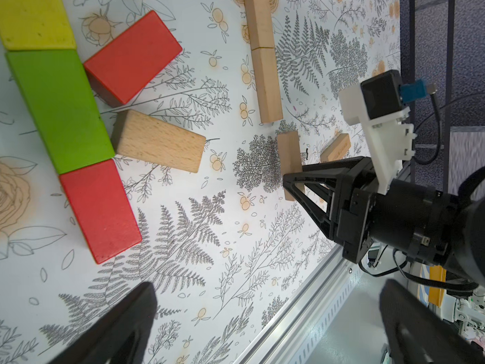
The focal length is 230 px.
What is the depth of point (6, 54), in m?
0.112
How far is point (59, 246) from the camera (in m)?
0.152
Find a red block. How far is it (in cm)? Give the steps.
Pixel: (95, 192)
Endpoints: (85, 167), (120, 252)
Apparent size = √((120 - 85)² + (252 - 167)²) = 92 px
Actual size ≈ 5.6 cm
Distance from the camera = focal length × actual size / apparent size = 230 × 5.6 / 92 = 14.0 cm
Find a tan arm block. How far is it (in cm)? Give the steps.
Pixel: (145, 138)
Endpoints: (152, 162), (163, 121)
Apparent size = √((163 - 152)² + (162 - 121)²) = 42 px
Actual size ≈ 2.9 cm
Distance from the camera = focal length × actual size / apparent size = 230 × 2.9 / 42 = 15.9 cm
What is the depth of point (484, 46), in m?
0.547
